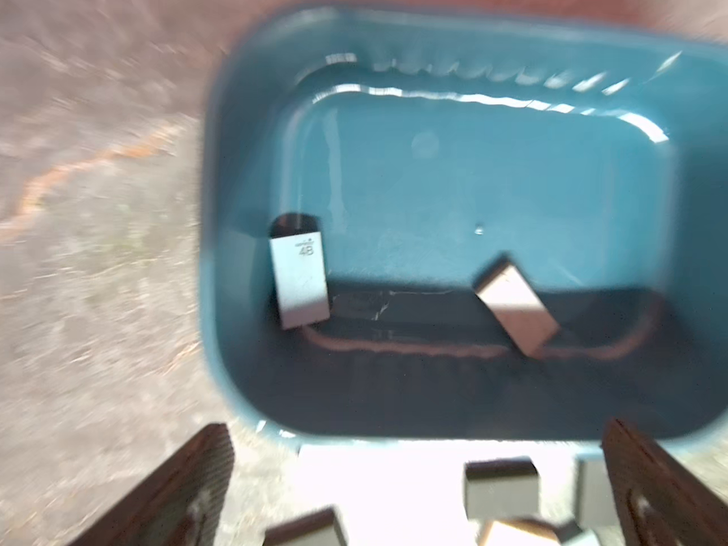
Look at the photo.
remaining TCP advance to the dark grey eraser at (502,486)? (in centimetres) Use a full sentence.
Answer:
Moving straight along its axis, the tool tip reaches the level of the dark grey eraser at (502,486) after 7.3 centimetres.
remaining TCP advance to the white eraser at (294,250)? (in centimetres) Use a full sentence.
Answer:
Moving straight along its axis, the tool tip reaches the level of the white eraser at (294,250) after 10.5 centimetres.
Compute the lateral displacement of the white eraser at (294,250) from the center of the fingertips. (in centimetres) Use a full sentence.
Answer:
Taken left-right from the claw, the white eraser at (294,250) is located 6.2 centimetres to the left.
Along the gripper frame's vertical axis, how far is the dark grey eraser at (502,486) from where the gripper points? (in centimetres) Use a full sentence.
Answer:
The TCP, moving up or down in the gripper's frame to center on the dark grey eraser at (502,486), needs to go 14.4 centimetres down.
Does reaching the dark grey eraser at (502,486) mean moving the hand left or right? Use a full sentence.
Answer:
To bring the tool in line with the dark grey eraser at (502,486), nudge it right.
